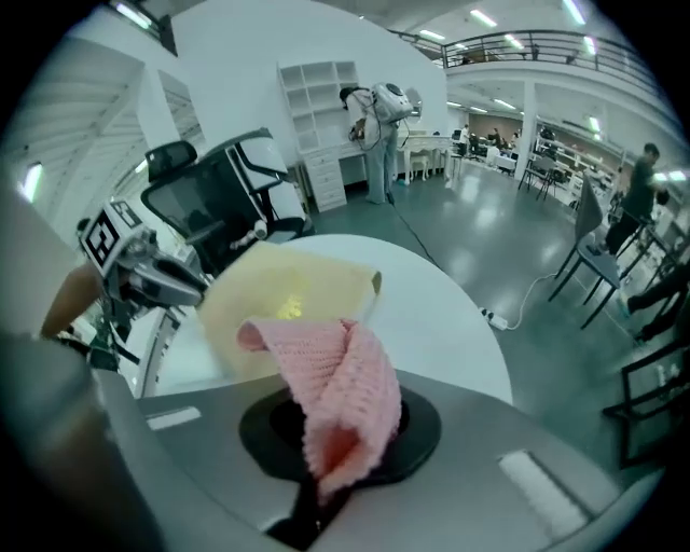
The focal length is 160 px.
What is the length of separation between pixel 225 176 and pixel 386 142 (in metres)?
1.61

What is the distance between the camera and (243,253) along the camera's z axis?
33.69 inches

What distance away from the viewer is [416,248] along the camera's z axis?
1336mm

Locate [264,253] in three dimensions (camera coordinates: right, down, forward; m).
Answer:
(-0.125, -0.041, 0.242)

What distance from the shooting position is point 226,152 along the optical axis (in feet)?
2.65

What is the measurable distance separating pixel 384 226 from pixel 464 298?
5.204 feet

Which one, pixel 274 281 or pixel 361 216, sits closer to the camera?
pixel 274 281

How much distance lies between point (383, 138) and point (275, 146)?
1.12 metres

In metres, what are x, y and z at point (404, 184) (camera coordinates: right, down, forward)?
(1.023, -1.577, 2.390)

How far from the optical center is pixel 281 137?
5.733 feet

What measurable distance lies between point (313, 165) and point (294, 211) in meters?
0.84

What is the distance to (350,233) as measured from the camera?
1.65m

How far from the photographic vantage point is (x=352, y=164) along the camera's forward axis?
2346 mm

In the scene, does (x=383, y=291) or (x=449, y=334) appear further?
(x=383, y=291)

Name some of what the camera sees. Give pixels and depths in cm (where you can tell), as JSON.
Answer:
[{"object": "book", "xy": [281, 297], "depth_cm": 18.2}, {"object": "cloth", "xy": [340, 387]}]

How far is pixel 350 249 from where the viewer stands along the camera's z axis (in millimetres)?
303

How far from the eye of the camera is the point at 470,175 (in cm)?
255.9

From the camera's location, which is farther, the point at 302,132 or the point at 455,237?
the point at 302,132
